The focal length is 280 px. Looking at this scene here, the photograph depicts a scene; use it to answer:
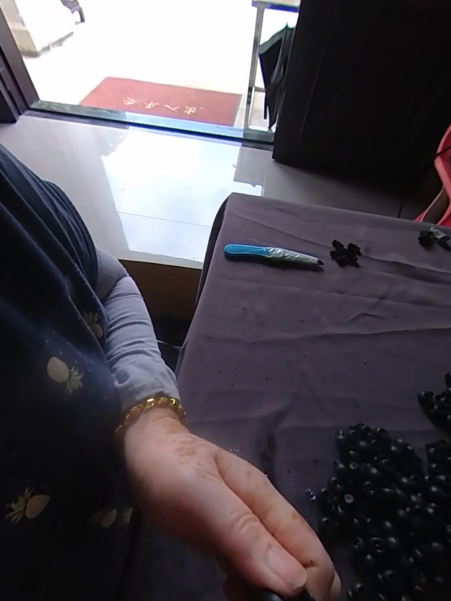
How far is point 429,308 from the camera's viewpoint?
0.434m

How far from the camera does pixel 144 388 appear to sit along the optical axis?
0.202m

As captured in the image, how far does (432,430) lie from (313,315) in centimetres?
19.5

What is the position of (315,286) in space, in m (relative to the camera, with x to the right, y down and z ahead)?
(0.146, -0.022, 0.449)

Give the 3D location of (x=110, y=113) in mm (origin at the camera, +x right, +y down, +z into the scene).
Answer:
(-704, -1141, 1701)

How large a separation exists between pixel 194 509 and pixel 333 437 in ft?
0.809

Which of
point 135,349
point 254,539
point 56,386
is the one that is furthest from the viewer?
point 135,349

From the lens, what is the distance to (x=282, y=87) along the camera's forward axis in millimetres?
1428

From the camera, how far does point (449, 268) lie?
0.482 m

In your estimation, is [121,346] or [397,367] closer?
[121,346]

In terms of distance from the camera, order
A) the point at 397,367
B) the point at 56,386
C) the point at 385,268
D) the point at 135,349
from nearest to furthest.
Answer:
the point at 56,386
the point at 135,349
the point at 397,367
the point at 385,268

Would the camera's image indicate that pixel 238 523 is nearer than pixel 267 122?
Yes

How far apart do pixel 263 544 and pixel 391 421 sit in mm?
292

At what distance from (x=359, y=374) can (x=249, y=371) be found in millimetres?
148

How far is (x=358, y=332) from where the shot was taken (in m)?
0.407

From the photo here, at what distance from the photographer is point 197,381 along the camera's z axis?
0.360 metres

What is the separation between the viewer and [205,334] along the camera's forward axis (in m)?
0.396

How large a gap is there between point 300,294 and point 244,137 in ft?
5.038

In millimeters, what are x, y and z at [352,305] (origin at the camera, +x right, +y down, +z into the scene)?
(197, 7, 434)

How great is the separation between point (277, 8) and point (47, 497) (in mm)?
1944

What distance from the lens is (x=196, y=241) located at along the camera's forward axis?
1.331 metres

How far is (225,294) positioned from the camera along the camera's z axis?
438 millimetres

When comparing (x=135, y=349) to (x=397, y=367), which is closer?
(x=135, y=349)
